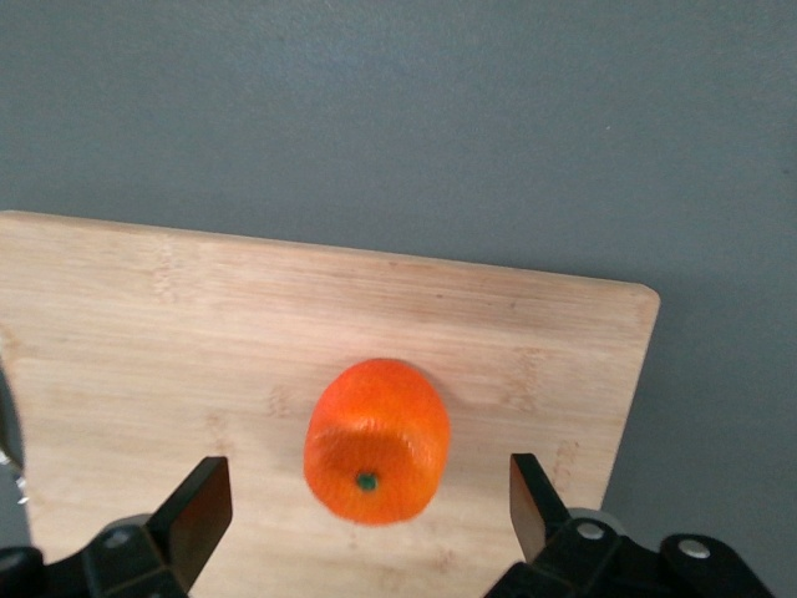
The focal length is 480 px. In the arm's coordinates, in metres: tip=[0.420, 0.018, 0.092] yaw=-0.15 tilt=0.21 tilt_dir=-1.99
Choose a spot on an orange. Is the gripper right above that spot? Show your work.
Orange: pixel (377, 439)
Going straight down, the gripper lands at: (381, 430)
Offset right in the picture ~ -0.001 m
Offset up in the picture ~ -0.004 m
Picture right, in the arm's axes = (cos(yaw), sin(yaw)) = (cos(-0.15), sin(-0.15)) = (0.989, -0.149)
Picture up, in the arm's axes = (-sin(yaw), cos(yaw)) = (0.149, 0.989)
Move = offset right * picture right + offset up * picture up = -0.001 * (0.989, -0.149) + (-0.004) * (0.149, 0.989) = (-0.002, -0.004) m
New position = tip + move = (0.420, 0.018) + (-0.002, -0.004) = (0.418, 0.014) m
Distance to move = sqrt((-0.002)**2 + (-0.004)**2) = 0.004 m
Lined up (within 0.02 m)? 0.004 < 0.02, so yes
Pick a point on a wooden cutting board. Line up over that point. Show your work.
Wooden cutting board: pixel (162, 348)
Going straight down, the gripper lands at: (381, 430)
Offset right in the picture ~ -0.120 m
Offset up in the picture ~ 0.015 m
Picture right, in the arm's axes = (cos(yaw), sin(yaw)) = (cos(-0.15), sin(-0.15)) = (0.989, -0.149)
Picture up, in the arm's axes = (-sin(yaw), cos(yaw)) = (0.149, 0.989)
Move = offset right * picture right + offset up * picture up = -0.120 * (0.989, -0.149) + 0.015 * (0.149, 0.989) = (-0.116, 0.033) m
New position = tip + move = (0.420, 0.018) + (-0.116, 0.033) = (0.304, 0.051) m
Distance to move = sqrt((-0.116)**2 + 0.033**2) = 0.121 m
Lined up already (within 0.02 m)? 0.121 >= 0.02, so no
